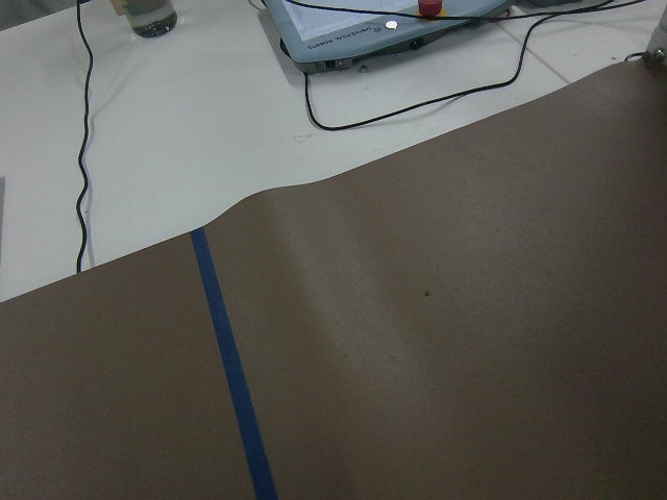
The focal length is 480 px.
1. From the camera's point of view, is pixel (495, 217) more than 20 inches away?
Nope.
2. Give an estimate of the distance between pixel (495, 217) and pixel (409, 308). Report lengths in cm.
Roughly 8.7 centimeters in a straight line.
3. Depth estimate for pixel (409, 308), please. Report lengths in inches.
I'd say 11.2 inches.
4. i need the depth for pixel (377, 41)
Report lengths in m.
Looks like 0.576 meters.
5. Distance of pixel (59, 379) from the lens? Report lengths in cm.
Around 29.2 centimeters.
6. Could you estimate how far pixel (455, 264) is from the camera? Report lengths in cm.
Estimated at 29.8 centimeters.
